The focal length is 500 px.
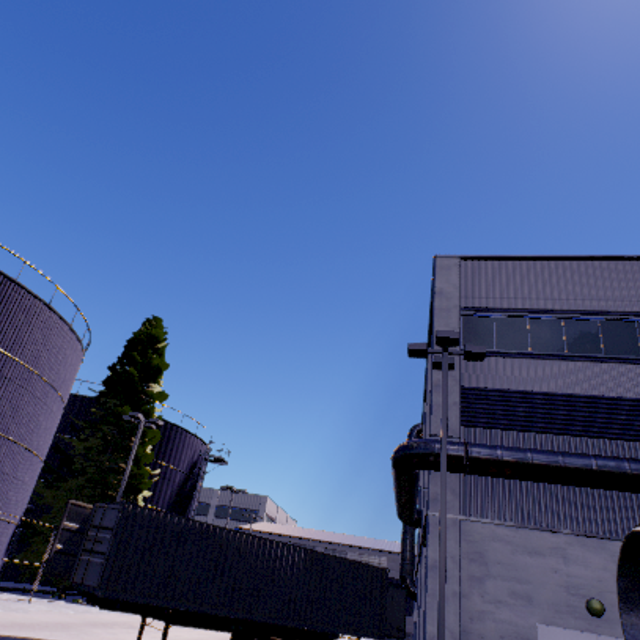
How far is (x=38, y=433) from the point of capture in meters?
23.0

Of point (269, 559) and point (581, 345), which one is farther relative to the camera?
point (581, 345)

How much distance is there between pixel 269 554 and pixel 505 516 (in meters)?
7.57

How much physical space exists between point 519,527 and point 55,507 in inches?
967

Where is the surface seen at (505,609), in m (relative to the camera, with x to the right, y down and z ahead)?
(5.20, 8.28, 14.74)

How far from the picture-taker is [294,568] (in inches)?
667

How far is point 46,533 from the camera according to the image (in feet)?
86.2

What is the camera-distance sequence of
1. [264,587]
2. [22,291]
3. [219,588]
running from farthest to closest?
[22,291] > [264,587] > [219,588]

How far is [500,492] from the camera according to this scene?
643 inches

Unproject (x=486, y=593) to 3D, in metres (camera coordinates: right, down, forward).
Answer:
(4.76, 7.99, 15.00)

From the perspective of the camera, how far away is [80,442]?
30.6m

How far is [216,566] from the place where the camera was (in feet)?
49.6

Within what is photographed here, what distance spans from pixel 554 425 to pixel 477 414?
7.75ft

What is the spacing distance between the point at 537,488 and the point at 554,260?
8.83m

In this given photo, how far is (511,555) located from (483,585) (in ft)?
4.04

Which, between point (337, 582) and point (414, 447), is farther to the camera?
point (337, 582)

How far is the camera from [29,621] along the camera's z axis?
15.9m

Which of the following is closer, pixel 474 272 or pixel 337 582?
pixel 337 582

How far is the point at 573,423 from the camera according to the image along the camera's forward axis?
56.3ft

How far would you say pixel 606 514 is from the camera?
15.7 meters

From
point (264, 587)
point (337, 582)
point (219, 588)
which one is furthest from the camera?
point (337, 582)

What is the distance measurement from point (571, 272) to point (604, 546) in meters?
9.65

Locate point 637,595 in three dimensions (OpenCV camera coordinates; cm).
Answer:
(448, 395, 755)
